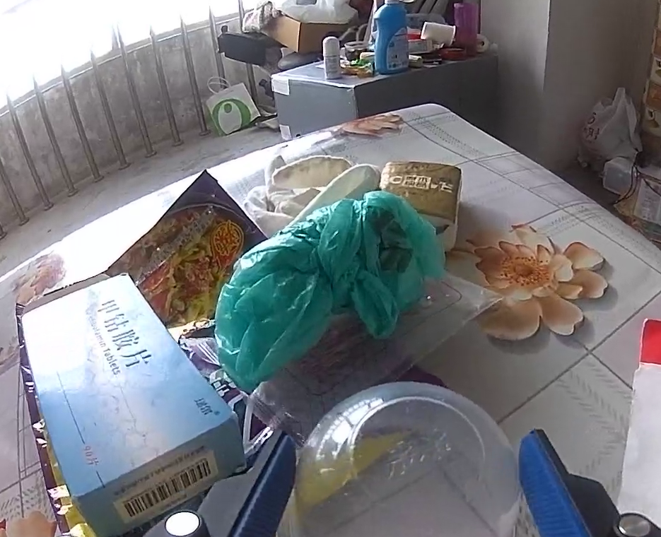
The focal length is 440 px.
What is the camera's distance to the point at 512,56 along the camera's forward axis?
1.176m

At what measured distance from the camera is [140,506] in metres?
0.128

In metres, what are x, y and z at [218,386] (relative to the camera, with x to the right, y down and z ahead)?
(-0.054, 0.053, 0.196)

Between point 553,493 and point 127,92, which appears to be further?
point 127,92

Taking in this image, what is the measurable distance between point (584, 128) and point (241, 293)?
4.982 ft

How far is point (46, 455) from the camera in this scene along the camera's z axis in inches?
6.26

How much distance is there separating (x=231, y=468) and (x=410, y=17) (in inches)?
53.10

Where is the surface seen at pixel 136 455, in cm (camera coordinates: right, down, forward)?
(-6.9, 6.0, 12.9)

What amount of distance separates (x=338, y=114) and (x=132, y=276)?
81.1 centimetres

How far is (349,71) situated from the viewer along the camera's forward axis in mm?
983

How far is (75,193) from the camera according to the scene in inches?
73.66

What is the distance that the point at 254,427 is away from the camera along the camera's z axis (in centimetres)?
16.7

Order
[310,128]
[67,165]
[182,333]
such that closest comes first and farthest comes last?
[182,333] → [310,128] → [67,165]

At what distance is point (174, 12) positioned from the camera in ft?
5.686

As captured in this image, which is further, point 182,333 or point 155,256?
point 155,256

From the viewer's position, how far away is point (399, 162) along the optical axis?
0.978ft

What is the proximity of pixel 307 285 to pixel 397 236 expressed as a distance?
4.2cm
